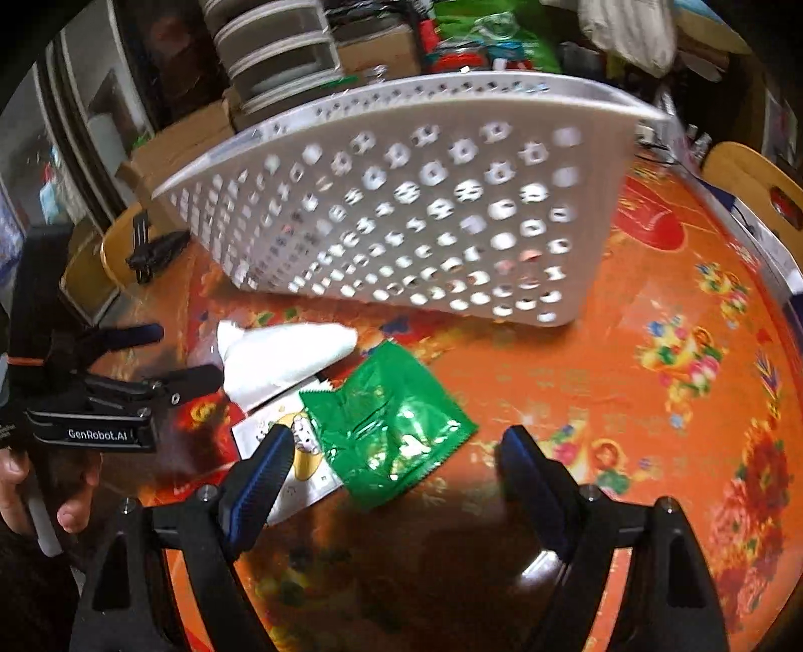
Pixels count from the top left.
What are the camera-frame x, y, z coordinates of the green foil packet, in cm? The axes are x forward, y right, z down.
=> (13.6, -0.3, 3.3)
